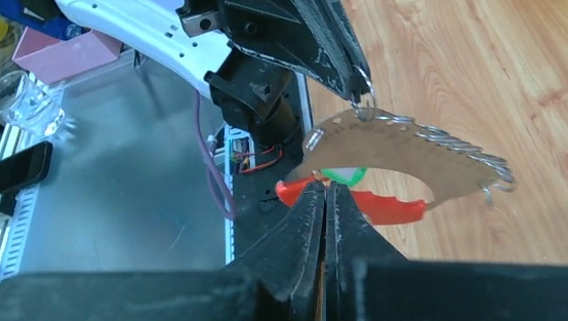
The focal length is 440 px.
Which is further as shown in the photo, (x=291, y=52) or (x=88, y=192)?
(x=88, y=192)

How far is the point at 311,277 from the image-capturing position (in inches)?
3.02

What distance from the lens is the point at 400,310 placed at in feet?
0.104

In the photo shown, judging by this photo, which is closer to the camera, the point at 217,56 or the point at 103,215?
the point at 217,56

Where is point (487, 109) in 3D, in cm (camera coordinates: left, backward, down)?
(-24.0, -49.5, -6.0)

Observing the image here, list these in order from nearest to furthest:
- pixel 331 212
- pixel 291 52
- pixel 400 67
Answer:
1. pixel 331 212
2. pixel 291 52
3. pixel 400 67

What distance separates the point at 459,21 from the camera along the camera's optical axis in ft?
1.868

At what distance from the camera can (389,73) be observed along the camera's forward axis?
0.577 metres

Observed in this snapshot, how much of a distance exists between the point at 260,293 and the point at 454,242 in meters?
0.447

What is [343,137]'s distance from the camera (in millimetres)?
191

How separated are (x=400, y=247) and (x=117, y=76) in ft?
1.972

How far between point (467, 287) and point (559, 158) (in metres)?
0.489

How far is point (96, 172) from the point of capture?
71.2cm

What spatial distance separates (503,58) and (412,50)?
118 millimetres

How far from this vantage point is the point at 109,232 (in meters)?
0.642

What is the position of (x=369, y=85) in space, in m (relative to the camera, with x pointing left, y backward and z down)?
(-0.035, -0.175, -0.030)

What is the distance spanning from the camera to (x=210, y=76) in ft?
1.558

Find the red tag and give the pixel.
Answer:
(377, 205)
